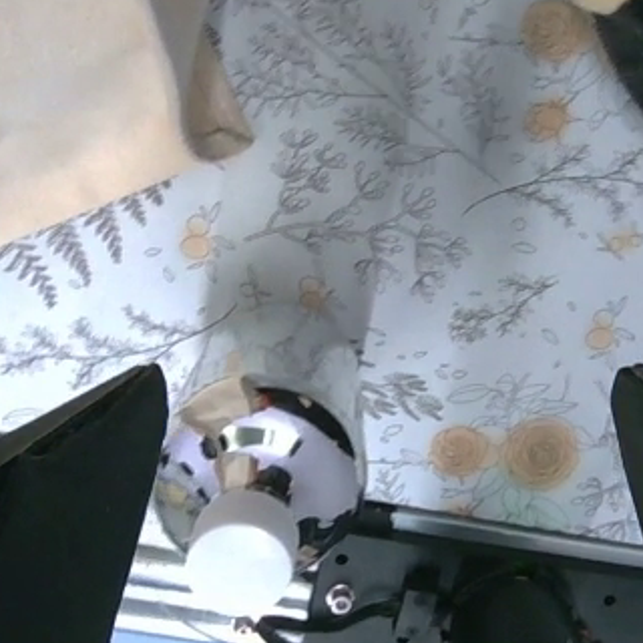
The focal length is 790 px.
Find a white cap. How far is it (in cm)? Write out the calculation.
Position in the image: (242, 553)
Endpoints: (230, 615), (255, 491)
Size in the image = sqrt((255 - 230)^2 + (615 - 491)^2) = 126 px
Physical size: about 3.4 cm
Distance = focal length * physical size / size in the image = 790 * 3.4 / 126 = 21.3 cm
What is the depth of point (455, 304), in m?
0.371
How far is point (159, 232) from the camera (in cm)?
35.4
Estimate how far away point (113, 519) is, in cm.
12.3
